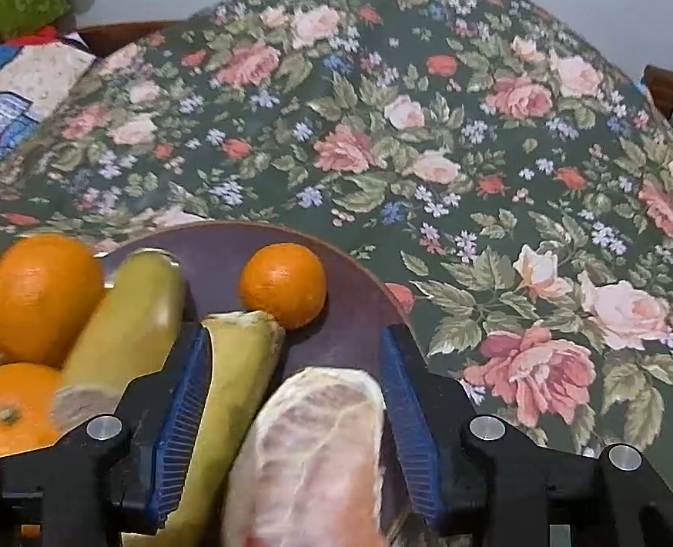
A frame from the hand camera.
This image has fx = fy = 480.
Ranking the pomelo wedge at x=317, y=514 and the point at x=490, y=453 by depth, the farther comes out as the pomelo wedge at x=317, y=514.
The distance from the camera to the point at x=301, y=263 is 19.5 cm.
Looking at the point at x=146, y=273 and the point at x=659, y=3, what sits nearer the lens is the point at x=146, y=273.
In this photo, of the point at x=331, y=366 and the point at x=102, y=135, the more distant one is the point at x=102, y=135.
The point at x=75, y=249 has a depth from the camera of 17.6 cm.
The segment joining the point at x=331, y=366 and the pomelo wedge at x=317, y=514 has a length of 6.7 cm.
